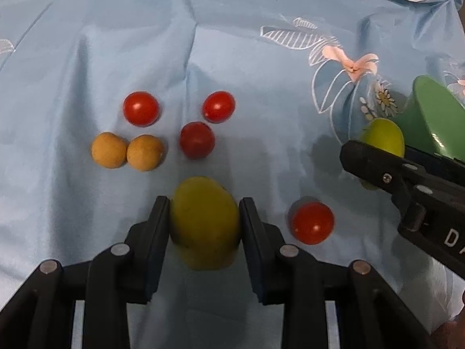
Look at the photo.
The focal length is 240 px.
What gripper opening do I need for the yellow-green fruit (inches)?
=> 1.2 inches
